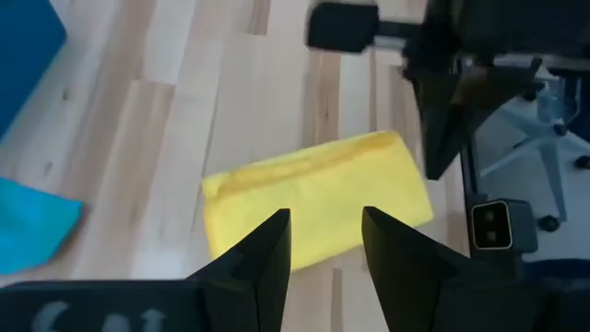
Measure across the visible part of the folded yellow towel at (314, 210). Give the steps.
Physical size ≈ 10.5 cm
Edges: (298, 150), (328, 257)
Size in the image = √((328 − 298)² + (257 − 150)²) = 111 px
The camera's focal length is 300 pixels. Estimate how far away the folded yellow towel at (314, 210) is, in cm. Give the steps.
Distance = focal length × physical size ÷ size in the image = 300 × 10.5 ÷ 111 = 28.4 cm
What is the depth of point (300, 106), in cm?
32.9
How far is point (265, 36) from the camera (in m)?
0.352
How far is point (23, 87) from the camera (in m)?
0.280
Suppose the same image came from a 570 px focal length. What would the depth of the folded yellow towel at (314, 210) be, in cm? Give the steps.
Distance = focal length × physical size ÷ size in the image = 570 × 10.5 ÷ 111 = 53.9 cm
